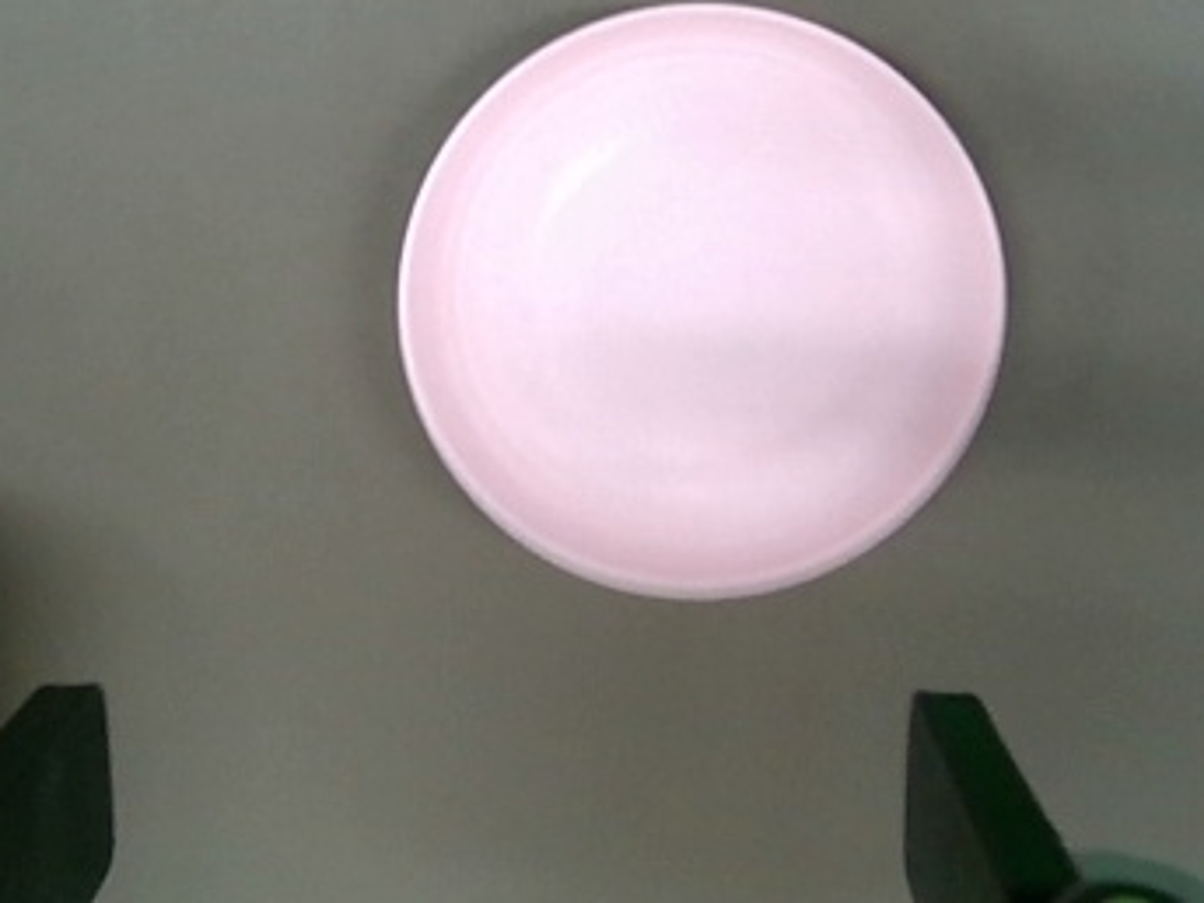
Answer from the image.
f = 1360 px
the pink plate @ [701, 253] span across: 20.2 cm.
